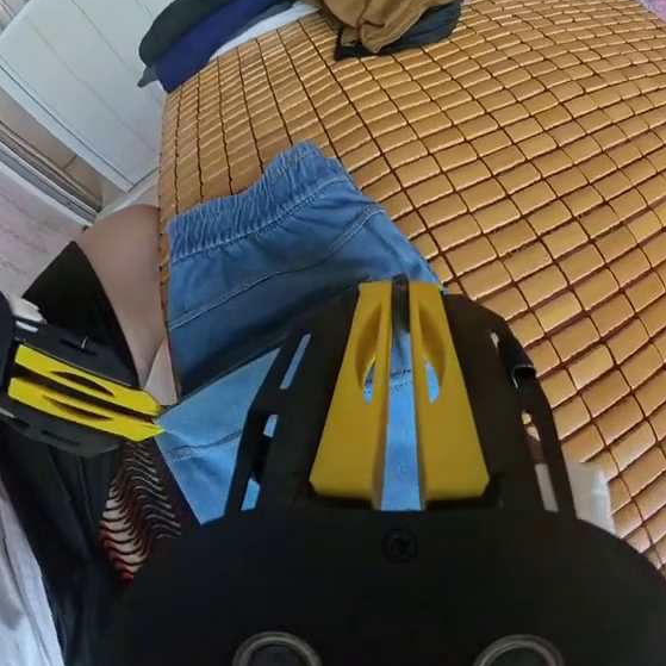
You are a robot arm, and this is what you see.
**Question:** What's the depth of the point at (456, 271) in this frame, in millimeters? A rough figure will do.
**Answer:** About 265 millimetres

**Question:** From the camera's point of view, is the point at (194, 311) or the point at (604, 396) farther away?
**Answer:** The point at (194, 311)

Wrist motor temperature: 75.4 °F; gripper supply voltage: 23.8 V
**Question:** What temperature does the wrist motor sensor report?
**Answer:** 75.4 °F

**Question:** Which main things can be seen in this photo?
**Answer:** Blue denim clothing, a tan tiled mat, piles of folded clothes, and black-and-yellow grippers are in view.

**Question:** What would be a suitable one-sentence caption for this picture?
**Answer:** Two black-and-yellow grippers work on a piece of blue denim clothing laid on a tiled mat.

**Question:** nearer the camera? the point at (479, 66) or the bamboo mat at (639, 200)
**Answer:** The bamboo mat at (639, 200)

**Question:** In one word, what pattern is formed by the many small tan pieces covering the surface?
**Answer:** Grid

